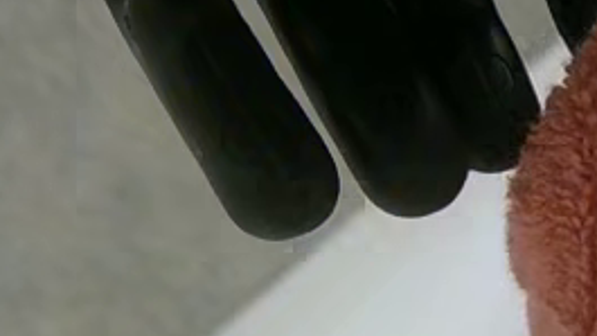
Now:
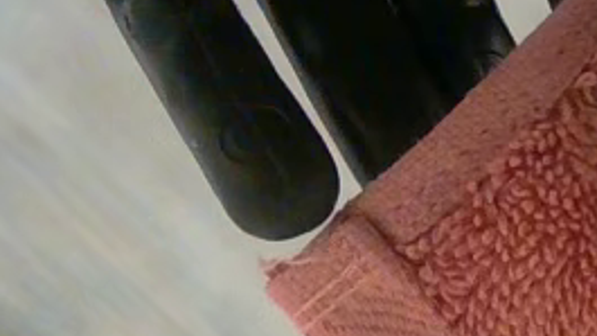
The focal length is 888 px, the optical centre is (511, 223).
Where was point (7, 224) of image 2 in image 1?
out of view
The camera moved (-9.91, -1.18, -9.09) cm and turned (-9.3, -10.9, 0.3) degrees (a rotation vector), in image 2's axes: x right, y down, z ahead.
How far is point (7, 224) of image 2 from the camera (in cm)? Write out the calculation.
Same point in image 1: out of view, so can't triangulate
Depth by eye ≈ 58.4 cm
